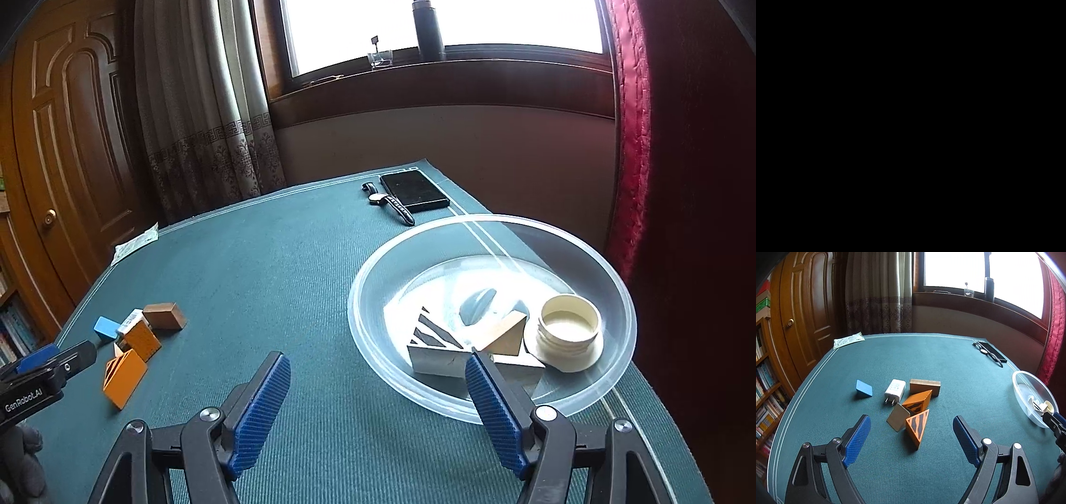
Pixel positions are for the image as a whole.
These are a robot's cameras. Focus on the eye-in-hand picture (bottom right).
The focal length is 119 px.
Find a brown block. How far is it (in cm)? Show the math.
Location: (924, 386)
Edges: (909, 386), (940, 389)
Size in pixels = √((940 - 909)² + (389 - 386)²) = 31 px
True size ≈ 5.9 cm
Distance from the camera = focal length × true size / size in pixels = 119 × 5.9 / 31 = 22.6 cm
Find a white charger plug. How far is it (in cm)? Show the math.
Location: (895, 389)
Edges: (891, 402), (898, 379)
Size in pixels = √((898 - 891)² + (402 - 379)²) = 24 px
True size ≈ 4.8 cm
Distance from the camera = focal length × true size / size in pixels = 119 × 4.8 / 24 = 23.8 cm
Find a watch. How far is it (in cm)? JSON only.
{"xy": [990, 354], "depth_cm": 38.2}
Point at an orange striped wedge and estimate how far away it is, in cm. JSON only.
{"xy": [917, 426], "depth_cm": 15.4}
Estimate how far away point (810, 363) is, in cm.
80.7
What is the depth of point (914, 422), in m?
0.160
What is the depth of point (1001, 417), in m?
0.189
